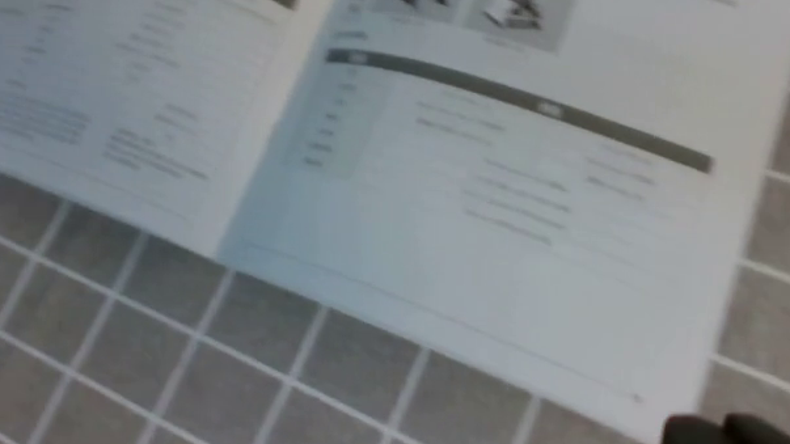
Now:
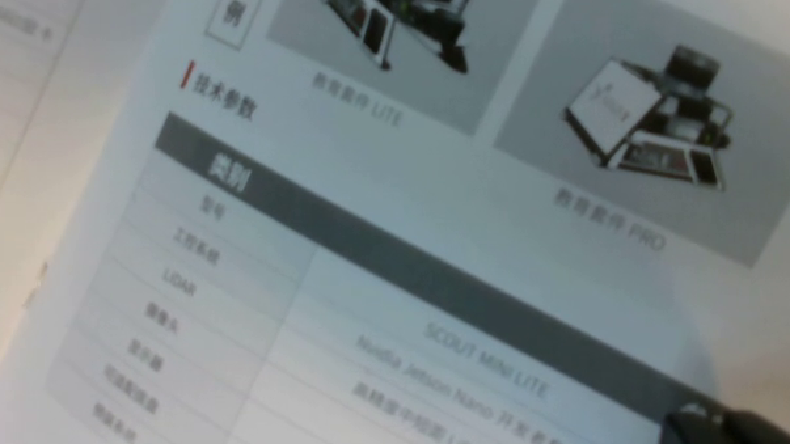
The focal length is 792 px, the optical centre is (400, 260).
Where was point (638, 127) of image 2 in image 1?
[510, 13]
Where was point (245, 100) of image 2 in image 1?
[362, 34]
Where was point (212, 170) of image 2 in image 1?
[351, 60]
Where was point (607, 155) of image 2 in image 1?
[501, 24]
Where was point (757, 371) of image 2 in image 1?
[562, 82]
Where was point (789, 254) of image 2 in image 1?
[567, 46]
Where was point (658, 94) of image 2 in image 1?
[514, 3]
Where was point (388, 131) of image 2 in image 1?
[420, 31]
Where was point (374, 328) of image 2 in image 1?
[422, 97]
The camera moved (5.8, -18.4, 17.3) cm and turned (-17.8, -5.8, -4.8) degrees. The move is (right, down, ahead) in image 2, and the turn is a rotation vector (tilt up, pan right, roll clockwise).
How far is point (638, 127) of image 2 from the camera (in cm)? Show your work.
Same point in image 1: (510, 13)
Lens distortion: small
Without the rotation = (510, 13) rotated by (17.8, 5.8, 4.8) degrees = (656, -290)
Parallax in y = -290 - 127 = -417 px
Pixels from centre = -290 - 260 = -550 px
Depth = (focal length · move down - pixels from centre · move ahead) / parallax = (792 · (-18.4) - (-550) · 17.3) / (-417) = (-14572.8 - (-9515)) / (-417) = -5057.8 / (-417) = 12.1 cm
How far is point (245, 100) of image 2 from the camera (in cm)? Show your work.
Same point in image 1: (362, 34)
Lens distortion: small
Without the rotation = (362, 34) rotated by (17.8, 5.8, 4.8) degrees = (477, -269)
Parallax in y = -269 - 100 = -369 px
Pixels from centre = -269 - 260 = -529 px
Depth = (focal length · move down - pixels from centre · move ahead) / parallax = (792 · (-18.4) - (-529) · 17.3) / (-369) = (-14572.8 - (-9151.7)) / (-369) = -5421.1 / (-369) = 14.7 cm
